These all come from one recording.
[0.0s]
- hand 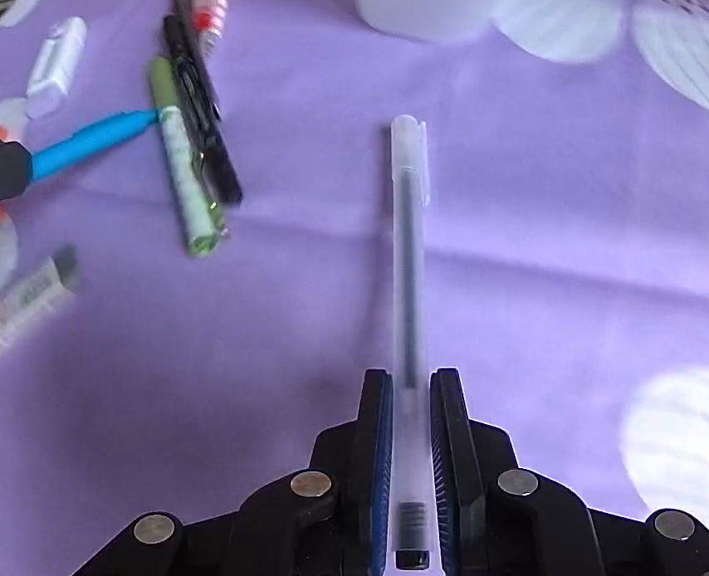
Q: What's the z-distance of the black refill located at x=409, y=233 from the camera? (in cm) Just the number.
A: 16
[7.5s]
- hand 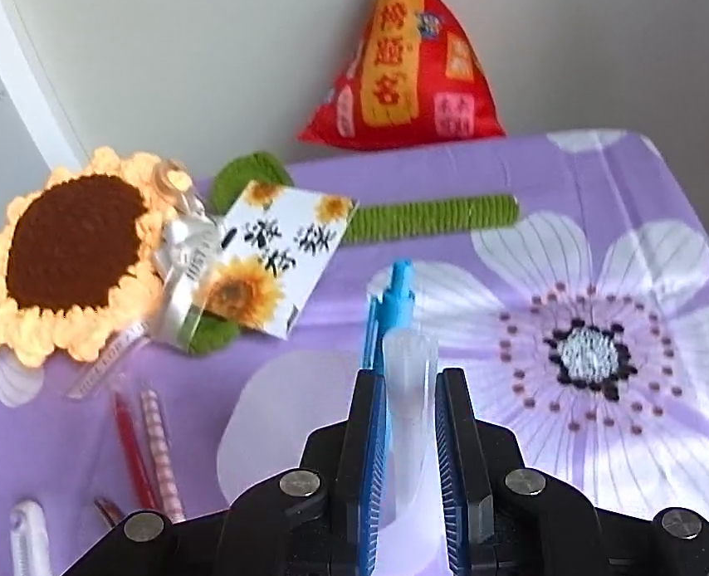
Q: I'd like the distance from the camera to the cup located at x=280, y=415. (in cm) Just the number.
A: 18
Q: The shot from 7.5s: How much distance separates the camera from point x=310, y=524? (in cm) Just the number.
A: 8
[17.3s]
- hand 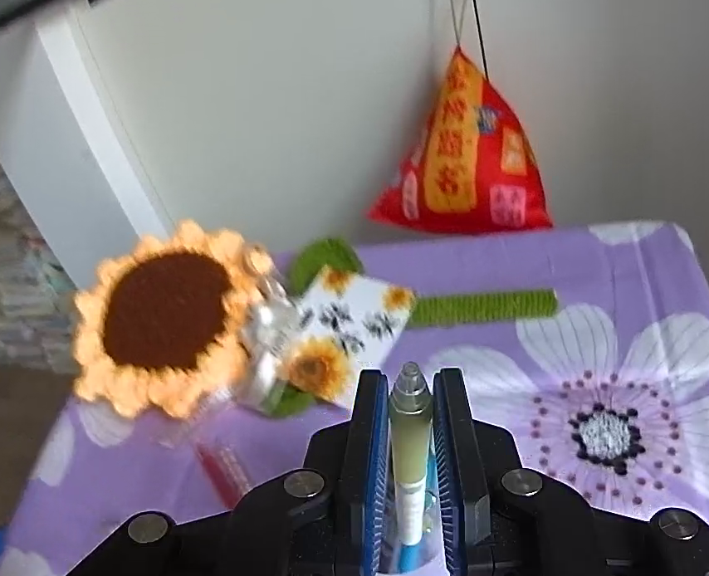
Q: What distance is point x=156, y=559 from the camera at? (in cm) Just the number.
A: 7
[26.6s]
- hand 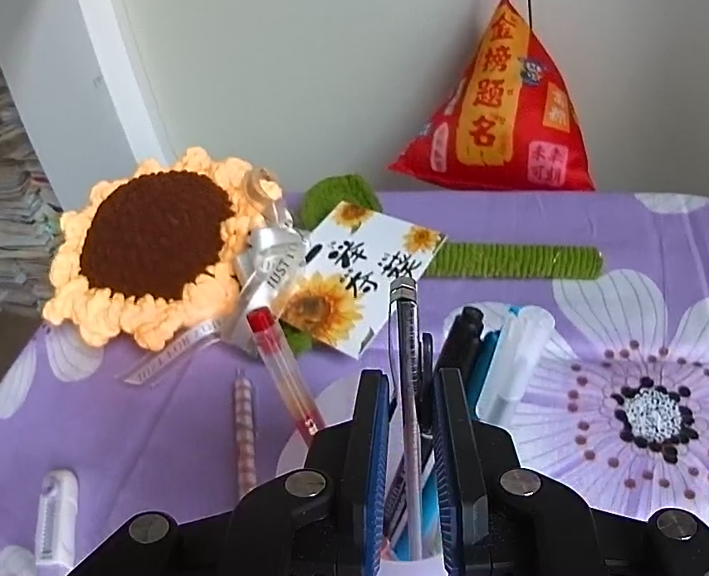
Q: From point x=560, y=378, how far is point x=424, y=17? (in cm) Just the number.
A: 42
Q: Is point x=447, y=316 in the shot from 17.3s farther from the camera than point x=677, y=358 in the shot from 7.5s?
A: Yes
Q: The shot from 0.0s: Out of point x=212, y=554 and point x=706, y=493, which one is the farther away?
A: point x=706, y=493
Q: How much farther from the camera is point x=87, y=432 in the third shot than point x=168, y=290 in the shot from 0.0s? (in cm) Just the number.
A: 25
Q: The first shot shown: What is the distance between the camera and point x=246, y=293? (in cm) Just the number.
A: 17
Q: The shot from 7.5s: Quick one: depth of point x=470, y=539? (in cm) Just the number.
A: 7
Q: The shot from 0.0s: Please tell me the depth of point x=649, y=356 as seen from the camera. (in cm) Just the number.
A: 13
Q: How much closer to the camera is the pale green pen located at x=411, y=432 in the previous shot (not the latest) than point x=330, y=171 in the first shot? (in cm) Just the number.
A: 6
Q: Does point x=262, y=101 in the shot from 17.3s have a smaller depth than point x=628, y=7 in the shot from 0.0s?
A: No
